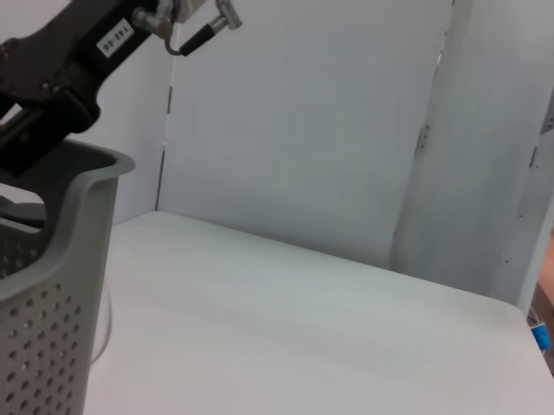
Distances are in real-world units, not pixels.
[request] dist point 48,19 to point 154,367?
[reply] 36.6 cm
[request] is point 48,19 more distant from the lens than point 183,31
Return a boolean.
[reply] False
[request] Identify whichever of point 154,367 and point 359,103 lies farther from the camera.
[reply] Point 359,103, it's more distant.
[request] If I'm looking through this camera, how far away is point 416,268?
[reply] Depth: 84.2 cm.
[request] If you stretched a string from point 527,21 straight to point 298,377, how long would it be?
[reply] Roughly 59.6 cm in a straight line.
